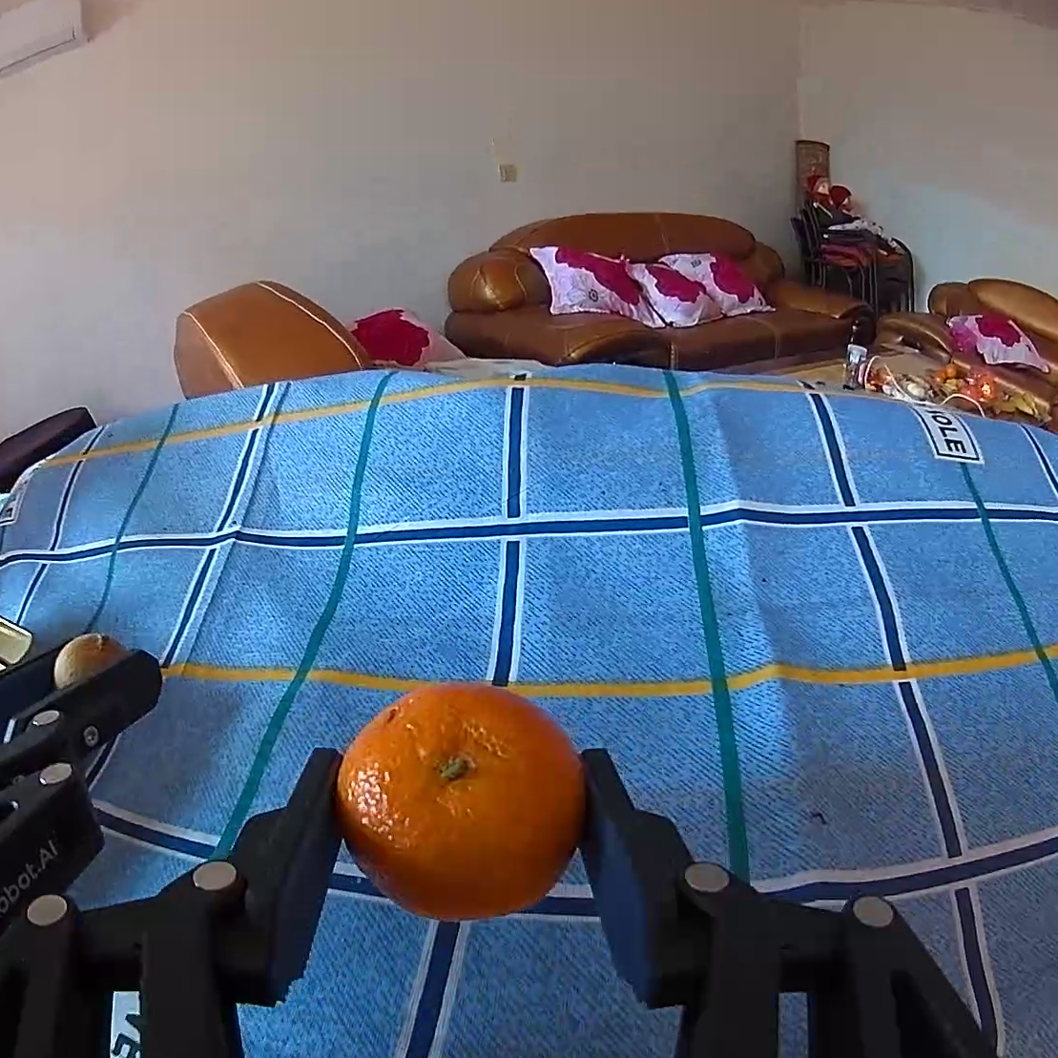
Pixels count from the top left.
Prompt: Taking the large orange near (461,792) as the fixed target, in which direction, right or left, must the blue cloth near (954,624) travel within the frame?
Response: Left.

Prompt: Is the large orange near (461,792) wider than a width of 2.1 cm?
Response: Yes.

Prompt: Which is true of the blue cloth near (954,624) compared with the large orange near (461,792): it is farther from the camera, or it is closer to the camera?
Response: Farther.

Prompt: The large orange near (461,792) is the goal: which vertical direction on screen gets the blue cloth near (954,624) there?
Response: Down.

